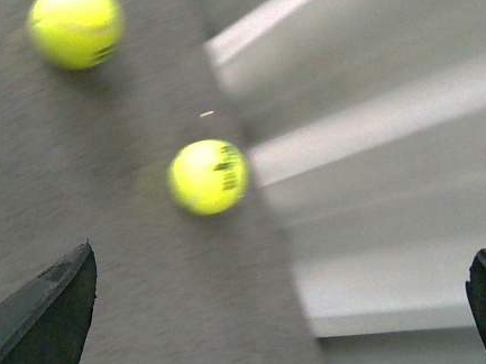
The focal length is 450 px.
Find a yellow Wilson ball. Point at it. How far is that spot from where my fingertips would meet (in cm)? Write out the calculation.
Where the fingertips would meet: pixel (273, 259), depth ≈ 10.0 cm
Yellow Wilson ball: pixel (209, 171), depth ≈ 41.2 cm
Forward = object depth − fingertip depth = 41.2 − 10.0 = 31.2 cm
Right of the fingertips ≈ -3.5 cm
Down from the fingertips ≈ -1.2 cm
Total distance = √(forward² + right² + down²) = √(31.2² + (-3.5)² + (-1.2)²) = 31.4 cm
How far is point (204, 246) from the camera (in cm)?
46.3
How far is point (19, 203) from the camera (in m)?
0.340
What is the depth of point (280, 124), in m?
0.549
